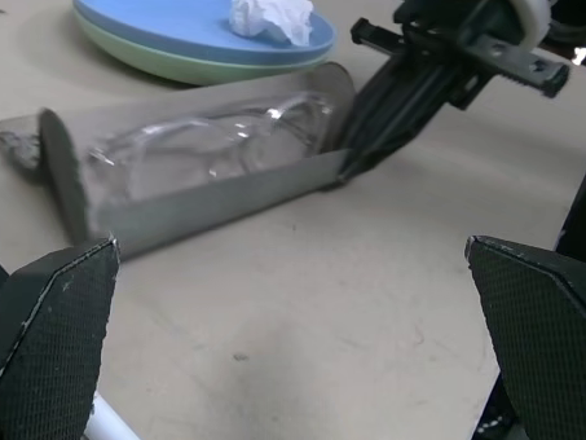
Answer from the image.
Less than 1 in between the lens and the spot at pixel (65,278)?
Nope.
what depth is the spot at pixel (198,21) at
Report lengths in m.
It's about 0.382 m away.
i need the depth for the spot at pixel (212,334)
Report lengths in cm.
It's about 16.8 cm away.
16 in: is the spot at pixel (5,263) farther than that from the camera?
Nope.
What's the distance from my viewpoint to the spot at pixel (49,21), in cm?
Around 34.6 cm.
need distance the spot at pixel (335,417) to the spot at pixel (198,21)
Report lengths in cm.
That's roughly 32.1 cm.
